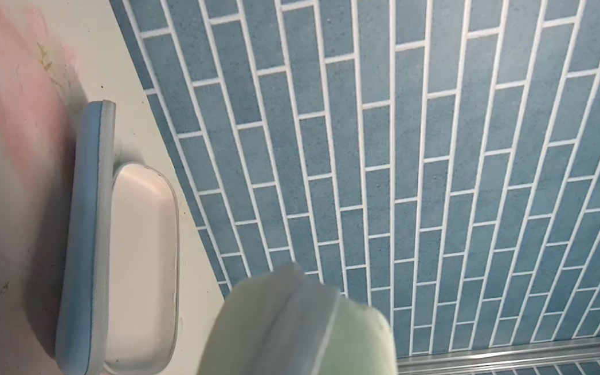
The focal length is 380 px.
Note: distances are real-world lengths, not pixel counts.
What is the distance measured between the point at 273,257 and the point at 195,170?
7.61 inches

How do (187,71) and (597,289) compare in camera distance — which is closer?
(187,71)

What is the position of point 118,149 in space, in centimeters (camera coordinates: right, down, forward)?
(-17.4, -3.3, 36.1)

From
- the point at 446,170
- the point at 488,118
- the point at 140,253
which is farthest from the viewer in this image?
the point at 446,170

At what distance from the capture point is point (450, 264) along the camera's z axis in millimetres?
658

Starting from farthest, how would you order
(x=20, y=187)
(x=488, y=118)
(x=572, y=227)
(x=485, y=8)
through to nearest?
(x=572, y=227)
(x=488, y=118)
(x=485, y=8)
(x=20, y=187)

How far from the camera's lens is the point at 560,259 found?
0.66m

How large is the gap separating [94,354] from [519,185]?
22.21 inches

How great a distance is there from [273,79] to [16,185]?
0.29 metres

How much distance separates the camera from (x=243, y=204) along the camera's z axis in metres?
0.56

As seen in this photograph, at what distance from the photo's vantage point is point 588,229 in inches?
24.47

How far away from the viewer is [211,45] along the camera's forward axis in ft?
1.42

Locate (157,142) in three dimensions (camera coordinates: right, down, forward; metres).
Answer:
(-0.171, -0.049, 0.451)

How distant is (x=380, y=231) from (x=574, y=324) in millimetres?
476

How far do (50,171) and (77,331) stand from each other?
0.380 feet

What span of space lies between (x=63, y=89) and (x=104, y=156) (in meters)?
0.09

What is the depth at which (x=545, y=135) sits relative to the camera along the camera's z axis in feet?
1.71

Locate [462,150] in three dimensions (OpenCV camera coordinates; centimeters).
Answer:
(21.7, -4.5, 52.8)

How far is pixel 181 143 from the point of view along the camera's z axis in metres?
0.50

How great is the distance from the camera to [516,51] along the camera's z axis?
0.45m

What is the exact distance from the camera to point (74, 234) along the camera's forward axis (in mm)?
228

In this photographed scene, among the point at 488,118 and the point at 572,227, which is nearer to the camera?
the point at 488,118

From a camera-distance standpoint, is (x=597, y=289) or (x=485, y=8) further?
(x=597, y=289)
